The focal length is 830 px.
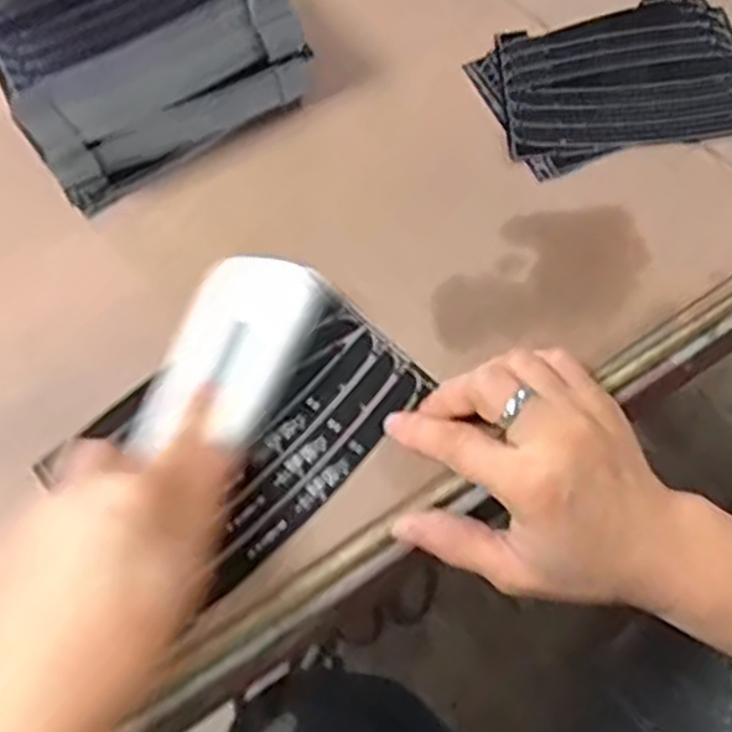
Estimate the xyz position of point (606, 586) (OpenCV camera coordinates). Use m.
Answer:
(0.103, 0.092, 0.359)

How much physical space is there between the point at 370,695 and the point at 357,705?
1.3 centimetres

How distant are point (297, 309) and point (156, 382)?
7.2 centimetres

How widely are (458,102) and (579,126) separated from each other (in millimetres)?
84

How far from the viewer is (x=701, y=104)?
18.33 inches

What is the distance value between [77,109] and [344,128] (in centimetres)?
15.2

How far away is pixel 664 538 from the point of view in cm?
36.0

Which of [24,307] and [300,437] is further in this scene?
[24,307]

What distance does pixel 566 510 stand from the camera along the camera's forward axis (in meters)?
0.352

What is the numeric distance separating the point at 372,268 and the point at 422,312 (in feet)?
0.141

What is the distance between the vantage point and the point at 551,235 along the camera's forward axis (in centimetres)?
44.5

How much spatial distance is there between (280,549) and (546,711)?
751 mm

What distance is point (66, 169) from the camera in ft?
1.682

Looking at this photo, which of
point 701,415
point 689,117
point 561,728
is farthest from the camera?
point 561,728

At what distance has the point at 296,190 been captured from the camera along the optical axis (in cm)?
50.5

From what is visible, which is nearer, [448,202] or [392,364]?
[392,364]

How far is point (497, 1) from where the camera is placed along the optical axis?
565 mm

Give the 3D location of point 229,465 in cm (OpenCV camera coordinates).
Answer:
(-5.5, 3.9, 37.8)

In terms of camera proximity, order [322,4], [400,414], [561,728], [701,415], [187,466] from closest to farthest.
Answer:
[187,466]
[400,414]
[322,4]
[701,415]
[561,728]

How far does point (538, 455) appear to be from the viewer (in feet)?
1.149

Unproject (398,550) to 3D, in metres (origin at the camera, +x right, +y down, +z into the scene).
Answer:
(0.016, 0.079, 0.387)

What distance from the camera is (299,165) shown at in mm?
514

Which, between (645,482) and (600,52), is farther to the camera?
(600,52)
